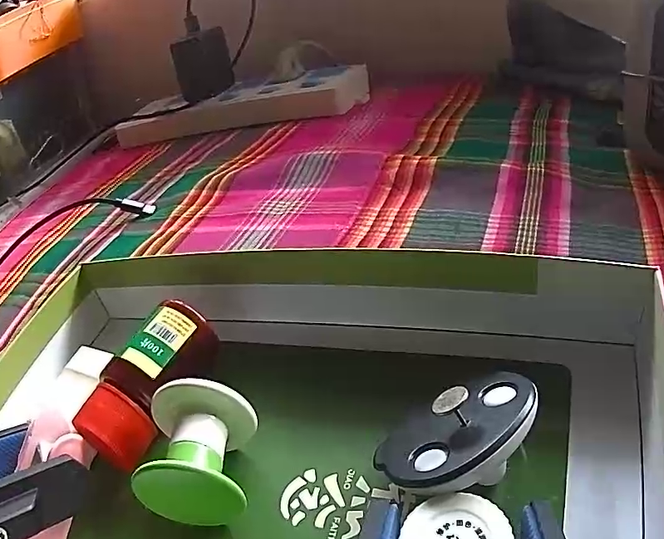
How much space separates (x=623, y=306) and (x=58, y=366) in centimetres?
23.4

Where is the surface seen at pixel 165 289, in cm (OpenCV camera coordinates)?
(-7.3, 0.6, 21.6)

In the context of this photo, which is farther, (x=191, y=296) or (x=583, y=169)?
(x=583, y=169)

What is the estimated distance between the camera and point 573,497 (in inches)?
4.60

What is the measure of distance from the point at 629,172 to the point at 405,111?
18.7cm

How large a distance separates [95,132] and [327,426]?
62.8 cm

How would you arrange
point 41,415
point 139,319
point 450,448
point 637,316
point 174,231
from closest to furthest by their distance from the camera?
point 450,448, point 637,316, point 41,415, point 139,319, point 174,231

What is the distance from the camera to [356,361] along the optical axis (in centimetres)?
17.8

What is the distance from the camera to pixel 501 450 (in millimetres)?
110

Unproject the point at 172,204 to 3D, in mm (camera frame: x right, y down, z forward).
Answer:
(-109, -47, 335)

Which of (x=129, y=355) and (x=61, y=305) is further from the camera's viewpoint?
(x=61, y=305)

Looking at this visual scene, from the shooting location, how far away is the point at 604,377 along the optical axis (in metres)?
0.14

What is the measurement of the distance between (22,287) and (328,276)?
25.9 cm

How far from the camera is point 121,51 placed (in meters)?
0.58

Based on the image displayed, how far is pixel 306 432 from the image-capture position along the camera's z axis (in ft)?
0.52

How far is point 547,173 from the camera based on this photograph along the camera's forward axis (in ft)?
0.88

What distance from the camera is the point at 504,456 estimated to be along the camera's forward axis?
11.2 centimetres

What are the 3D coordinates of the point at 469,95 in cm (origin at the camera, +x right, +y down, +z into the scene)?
(10.9, -15.4, 41.2)

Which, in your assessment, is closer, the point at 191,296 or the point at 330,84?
the point at 191,296

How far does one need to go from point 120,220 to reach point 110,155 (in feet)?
0.68

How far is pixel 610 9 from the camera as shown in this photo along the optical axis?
0.36 meters

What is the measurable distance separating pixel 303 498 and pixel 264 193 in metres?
0.21

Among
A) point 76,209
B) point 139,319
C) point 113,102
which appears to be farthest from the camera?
point 113,102
